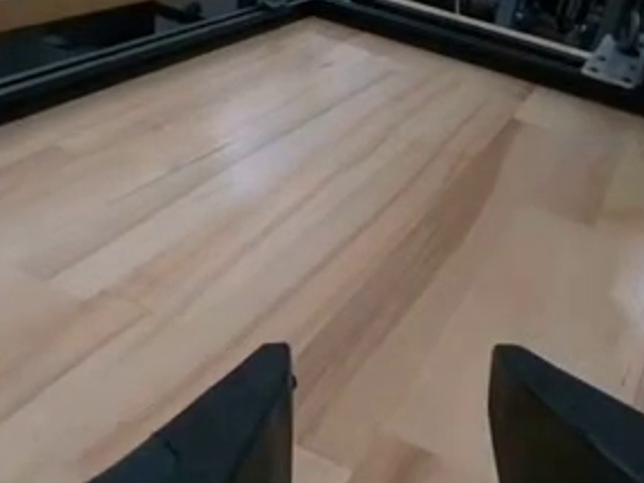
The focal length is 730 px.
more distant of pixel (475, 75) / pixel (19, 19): pixel (475, 75)
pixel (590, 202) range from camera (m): 0.493
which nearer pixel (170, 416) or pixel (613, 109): pixel (170, 416)
